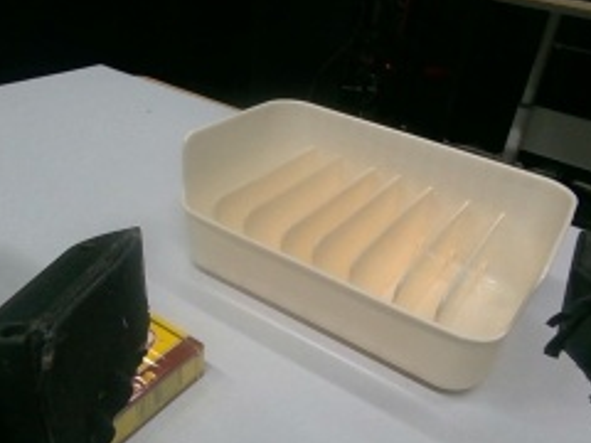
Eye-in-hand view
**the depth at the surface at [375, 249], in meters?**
Somewhere near 0.330 m.

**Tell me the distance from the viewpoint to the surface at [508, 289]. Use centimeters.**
About 37.6 cm from the camera.

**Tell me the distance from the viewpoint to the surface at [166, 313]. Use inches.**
13.4 in or so.

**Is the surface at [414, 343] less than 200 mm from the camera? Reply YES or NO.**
NO

